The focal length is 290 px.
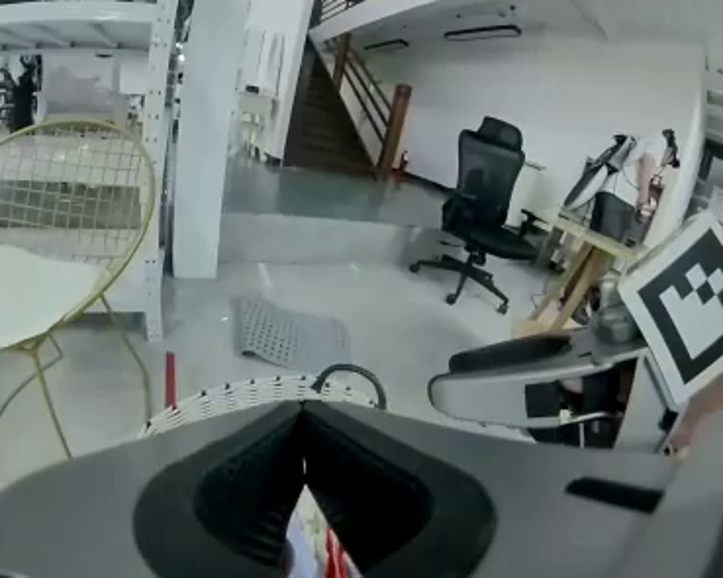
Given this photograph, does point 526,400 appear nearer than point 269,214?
Yes

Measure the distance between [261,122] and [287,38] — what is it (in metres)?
1.046

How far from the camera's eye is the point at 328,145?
3712mm

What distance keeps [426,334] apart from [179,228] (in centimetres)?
125.8

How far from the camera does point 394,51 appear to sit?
4.885 meters

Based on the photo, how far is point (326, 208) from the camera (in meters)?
1.885

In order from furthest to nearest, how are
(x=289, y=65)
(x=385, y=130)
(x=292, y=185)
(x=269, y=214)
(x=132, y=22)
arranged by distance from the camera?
(x=385, y=130), (x=289, y=65), (x=292, y=185), (x=269, y=214), (x=132, y=22)

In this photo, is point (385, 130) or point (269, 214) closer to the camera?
point (269, 214)

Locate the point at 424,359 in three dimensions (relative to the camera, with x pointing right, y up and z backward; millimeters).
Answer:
(273, -305, -1301)

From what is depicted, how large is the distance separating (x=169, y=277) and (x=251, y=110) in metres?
2.523

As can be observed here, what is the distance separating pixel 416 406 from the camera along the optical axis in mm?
1059

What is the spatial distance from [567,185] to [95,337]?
4.173m

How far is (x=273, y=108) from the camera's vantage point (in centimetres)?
289.6

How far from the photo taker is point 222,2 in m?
0.719

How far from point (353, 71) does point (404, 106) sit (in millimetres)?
1701

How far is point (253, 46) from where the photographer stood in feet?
11.142

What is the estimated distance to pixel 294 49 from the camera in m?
2.450

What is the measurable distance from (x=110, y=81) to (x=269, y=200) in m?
1.190

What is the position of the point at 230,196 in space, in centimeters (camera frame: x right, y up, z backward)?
(-76.8, 54.5, -157.6)

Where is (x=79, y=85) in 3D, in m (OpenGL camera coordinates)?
(-1.466, 1.086, -0.898)

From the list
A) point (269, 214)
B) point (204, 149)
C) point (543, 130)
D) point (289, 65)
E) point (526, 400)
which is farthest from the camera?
point (543, 130)

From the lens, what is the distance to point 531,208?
11.196ft
